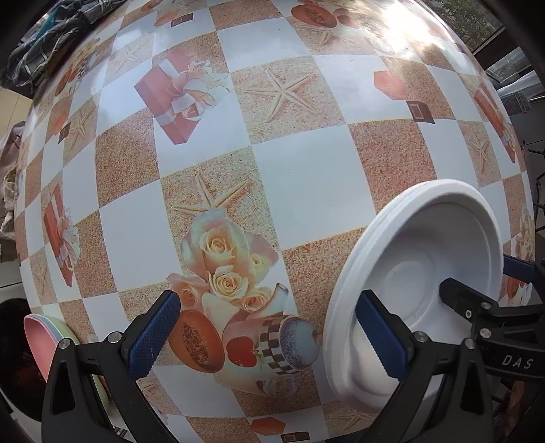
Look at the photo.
[INFO] the checked tablecloth at 307,170 to pixel 434,324 dist: 14 centimeters
[INFO] Distance (pixel 346,192, pixel 440,206): 6 centimeters
[INFO] the checked tablecloth at 307,170 distance from lens: 12 centimeters
[INFO] pixel 302,177 distance from lens: 12 centimeters
[INFO] pixel 211,96 vs pixel 440,206 farther: Pixel 211,96
[INFO] pixel 293,235 depth (from camera): 12 centimeters
[INFO] dist pixel 293,235 to pixel 302,177: 3 centimeters
